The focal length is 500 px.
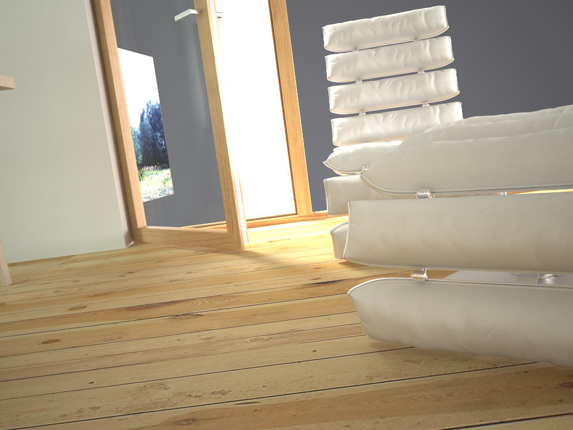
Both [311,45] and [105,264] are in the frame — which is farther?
[311,45]

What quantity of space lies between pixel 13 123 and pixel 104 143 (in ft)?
1.56

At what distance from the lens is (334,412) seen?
0.80m

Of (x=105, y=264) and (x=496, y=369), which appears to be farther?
(x=105, y=264)

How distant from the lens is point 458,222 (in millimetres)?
836

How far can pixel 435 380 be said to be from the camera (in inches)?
33.8

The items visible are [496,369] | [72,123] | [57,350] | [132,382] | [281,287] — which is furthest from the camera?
[72,123]

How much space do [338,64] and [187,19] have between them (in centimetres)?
69

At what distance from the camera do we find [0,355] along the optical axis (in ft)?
4.16

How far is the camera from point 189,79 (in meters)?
2.15

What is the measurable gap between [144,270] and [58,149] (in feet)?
3.25

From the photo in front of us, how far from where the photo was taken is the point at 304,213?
9.06 feet

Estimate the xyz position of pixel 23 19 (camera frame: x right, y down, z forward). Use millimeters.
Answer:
(-1331, -989, 2483)

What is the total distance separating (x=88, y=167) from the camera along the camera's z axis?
2.59 metres

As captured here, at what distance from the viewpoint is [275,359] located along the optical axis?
1.03m

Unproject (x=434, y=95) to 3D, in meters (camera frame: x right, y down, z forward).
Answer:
(0.65, -0.53, 2.17)

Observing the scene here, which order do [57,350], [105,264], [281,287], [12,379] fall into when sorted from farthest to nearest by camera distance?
1. [105,264]
2. [281,287]
3. [57,350]
4. [12,379]

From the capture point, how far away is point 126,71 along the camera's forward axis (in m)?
2.51

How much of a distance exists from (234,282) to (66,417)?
2.66ft

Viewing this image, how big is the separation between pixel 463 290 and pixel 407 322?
115 millimetres

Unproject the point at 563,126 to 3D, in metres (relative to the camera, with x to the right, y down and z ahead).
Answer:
(0.54, -0.17, 0.97)

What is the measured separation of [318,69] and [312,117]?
0.84ft

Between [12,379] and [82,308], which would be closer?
[12,379]
